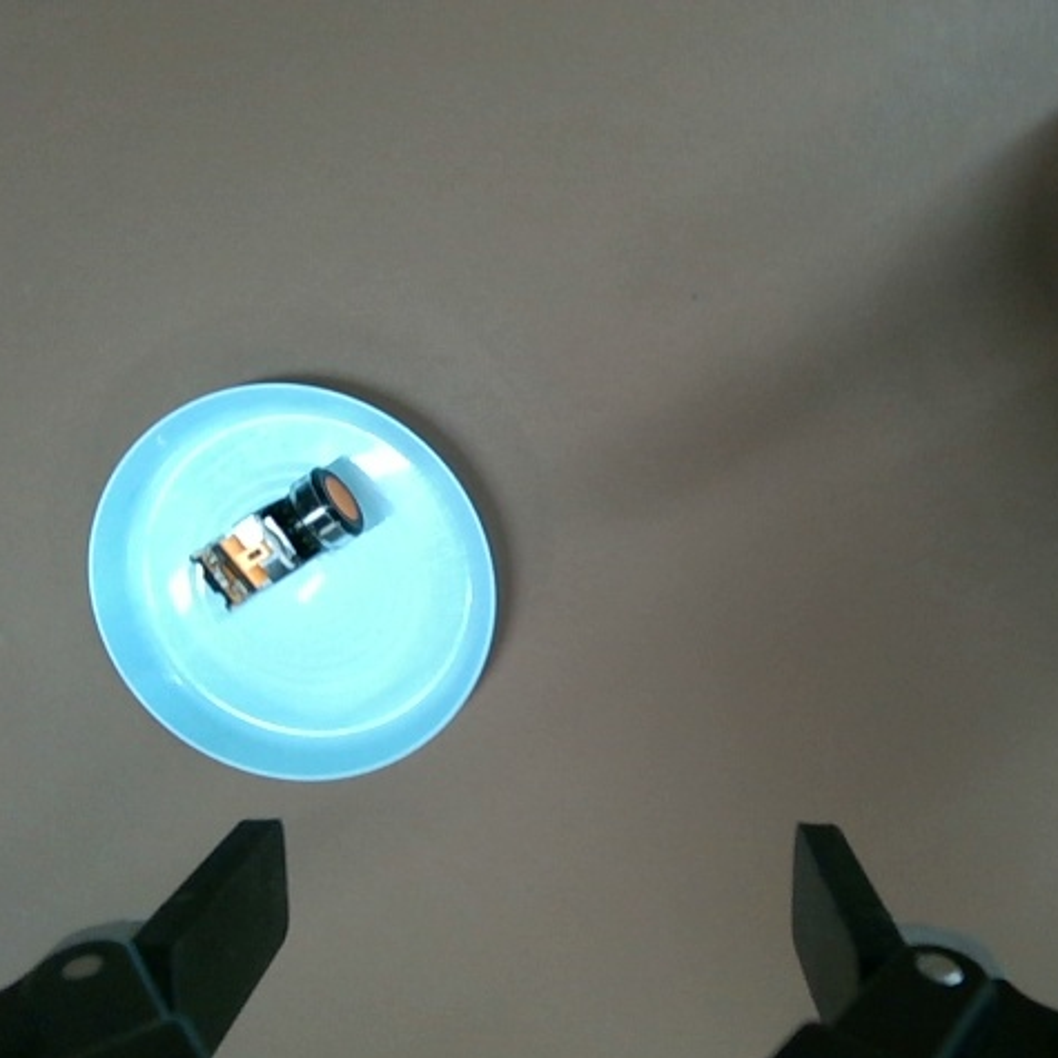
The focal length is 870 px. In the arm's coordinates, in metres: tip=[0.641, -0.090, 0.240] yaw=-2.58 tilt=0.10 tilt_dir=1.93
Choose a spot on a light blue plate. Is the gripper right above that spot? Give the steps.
Light blue plate: pixel (328, 678)
Spot straight below the gripper: (584, 579)
Error right in the picture ≈ -0.122 m
Error up in the picture ≈ -0.046 m
Picture right, in the arm's axes = (cos(yaw), sin(yaw)) = (cos(-2.58), sin(-2.58)) = (-0.846, -0.533)
Picture up, in the arm's axes = (-sin(yaw), cos(yaw)) = (0.533, -0.846)
Move = error right × picture right + error up × picture up = -0.122 × (-0.846, -0.533) + (-0.046) × (0.533, -0.846) = (0.079, 0.104) m
Goal = tip + move = (0.641, -0.090) + (0.079, 0.104) = (0.720, 0.014) m
Distance to move = √(0.079² + 0.104²) = 0.131 m
Lined up (within 0.02 m)? 0.131 ≥ 0.02, so no
